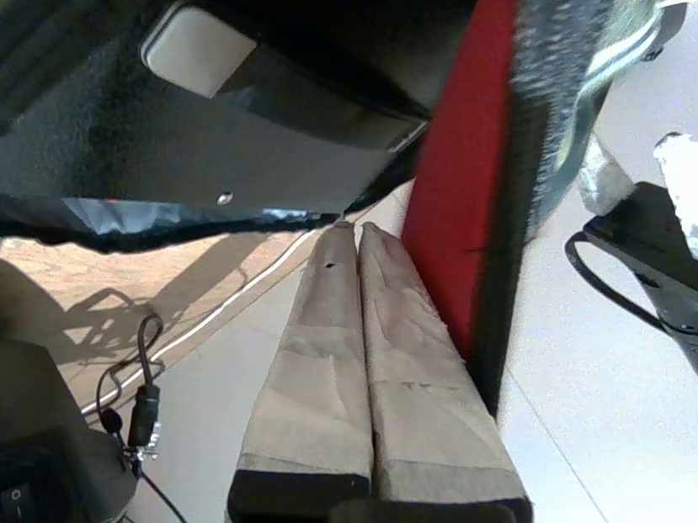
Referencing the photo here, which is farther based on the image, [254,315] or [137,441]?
[254,315]

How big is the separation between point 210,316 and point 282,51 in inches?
30.35

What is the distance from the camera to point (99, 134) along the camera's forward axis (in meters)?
0.173

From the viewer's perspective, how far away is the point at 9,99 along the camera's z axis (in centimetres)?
12.7

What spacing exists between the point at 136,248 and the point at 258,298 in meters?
0.699

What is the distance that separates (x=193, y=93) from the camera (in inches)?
7.07

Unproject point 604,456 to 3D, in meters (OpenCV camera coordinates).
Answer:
(0.333, 0.257, 0.745)

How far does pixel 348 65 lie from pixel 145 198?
101 millimetres

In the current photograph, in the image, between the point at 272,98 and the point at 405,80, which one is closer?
the point at 272,98

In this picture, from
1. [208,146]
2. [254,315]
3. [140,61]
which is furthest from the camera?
[254,315]

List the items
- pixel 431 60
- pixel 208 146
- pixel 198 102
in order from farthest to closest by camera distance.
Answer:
pixel 431 60 > pixel 208 146 > pixel 198 102

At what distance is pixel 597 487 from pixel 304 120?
71.2 centimetres

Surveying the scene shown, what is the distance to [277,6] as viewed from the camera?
17.2 cm

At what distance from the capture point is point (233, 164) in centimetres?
24.1

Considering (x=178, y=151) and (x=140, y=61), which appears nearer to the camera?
(x=140, y=61)

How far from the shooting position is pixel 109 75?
15.3 cm

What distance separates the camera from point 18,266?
1.610 feet

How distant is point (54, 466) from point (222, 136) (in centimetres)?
30.1

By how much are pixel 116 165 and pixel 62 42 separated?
0.257ft

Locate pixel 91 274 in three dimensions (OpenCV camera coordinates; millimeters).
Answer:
(-287, 14, 584)

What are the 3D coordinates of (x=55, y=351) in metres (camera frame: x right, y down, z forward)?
(-0.375, 0.114, 0.666)

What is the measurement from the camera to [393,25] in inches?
8.58

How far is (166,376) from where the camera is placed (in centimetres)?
98.9
